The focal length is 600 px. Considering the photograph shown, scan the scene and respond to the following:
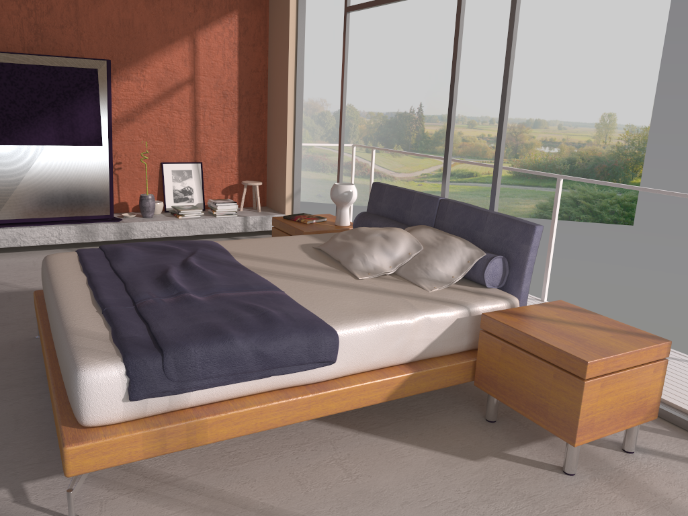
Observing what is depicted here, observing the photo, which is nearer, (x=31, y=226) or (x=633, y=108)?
(x=31, y=226)

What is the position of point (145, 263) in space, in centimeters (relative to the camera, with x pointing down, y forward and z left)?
(3, 340, 113)

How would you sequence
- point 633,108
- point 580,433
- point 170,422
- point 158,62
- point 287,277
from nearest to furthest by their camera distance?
point 170,422
point 580,433
point 287,277
point 158,62
point 633,108

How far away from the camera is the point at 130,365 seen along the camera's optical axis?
221 centimetres

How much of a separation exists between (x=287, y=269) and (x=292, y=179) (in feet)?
11.4

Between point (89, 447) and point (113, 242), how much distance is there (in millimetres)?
4540

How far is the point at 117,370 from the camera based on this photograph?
7.22 ft

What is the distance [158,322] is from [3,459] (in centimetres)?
88

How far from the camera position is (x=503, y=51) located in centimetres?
2170

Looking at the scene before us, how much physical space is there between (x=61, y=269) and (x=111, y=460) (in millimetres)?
1500

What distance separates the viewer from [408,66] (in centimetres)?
2241

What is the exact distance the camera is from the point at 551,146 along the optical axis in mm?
22171

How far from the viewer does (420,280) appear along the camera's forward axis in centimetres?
332

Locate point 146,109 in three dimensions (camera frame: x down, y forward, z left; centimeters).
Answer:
(-161, 643, 213)

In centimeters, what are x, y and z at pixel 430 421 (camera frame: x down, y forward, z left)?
(82, 300, -43)

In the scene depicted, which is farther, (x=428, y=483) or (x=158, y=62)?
(x=158, y=62)

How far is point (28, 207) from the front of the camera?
567cm

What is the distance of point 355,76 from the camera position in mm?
22825

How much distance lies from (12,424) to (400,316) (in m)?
1.89

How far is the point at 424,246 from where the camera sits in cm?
353

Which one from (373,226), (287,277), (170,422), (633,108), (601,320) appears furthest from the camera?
(633,108)

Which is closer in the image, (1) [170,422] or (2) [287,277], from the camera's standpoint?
(1) [170,422]

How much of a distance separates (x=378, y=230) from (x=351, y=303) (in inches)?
34.2
